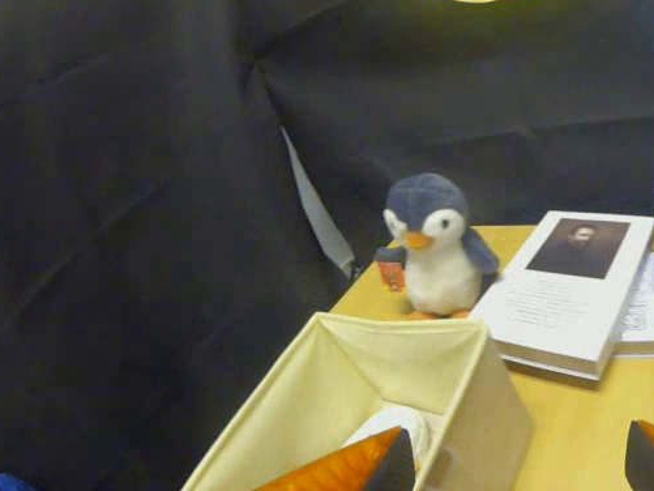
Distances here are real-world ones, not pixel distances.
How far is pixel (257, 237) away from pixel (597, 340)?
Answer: around 34 inches
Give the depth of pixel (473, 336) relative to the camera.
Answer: around 12 inches
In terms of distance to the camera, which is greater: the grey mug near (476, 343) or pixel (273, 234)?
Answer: I'd need a view that shows the grey mug, and this one doesn't.
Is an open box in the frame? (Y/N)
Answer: Y
